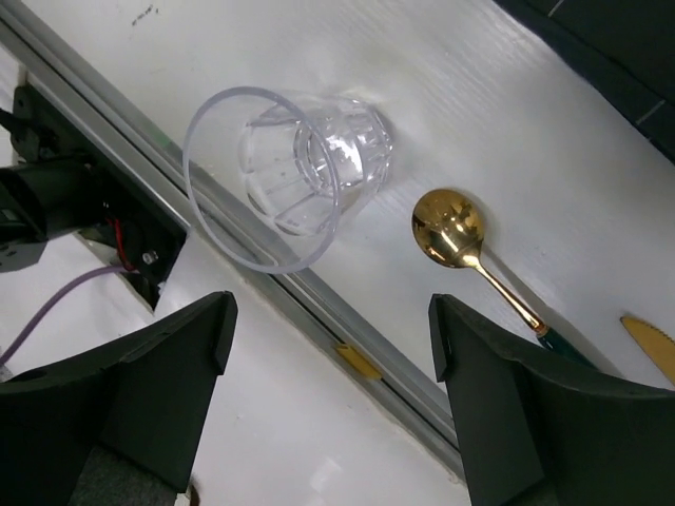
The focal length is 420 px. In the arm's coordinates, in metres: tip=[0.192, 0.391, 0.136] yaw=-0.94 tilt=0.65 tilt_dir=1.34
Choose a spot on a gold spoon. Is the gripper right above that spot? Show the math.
Gold spoon: pixel (448, 231)
Spot straight below the gripper: (426, 215)
Gap right in the picture: about 0.015 m
Gap up in the picture: about -0.007 m
Picture right, in the arm's axes = (cos(yaw), sin(yaw)) = (cos(-0.94), sin(-0.94)) = (0.590, -0.808)
Picture up, in the arm's axes = (-sin(yaw), cos(yaw)) = (0.808, 0.590)
Move = gap right * picture right + gap up * picture up = 0.015 * (0.590, -0.808) + (-0.007) * (0.808, 0.590) = (0.003, -0.016) m
Goal = tip + move = (0.192, 0.391) + (0.003, -0.016) = (0.195, 0.375) m
Distance to move = sqrt(0.003^2 + (-0.016)^2) = 0.016 m
Lined up (within 0.02 m)? 0.016 < 0.02, so yes
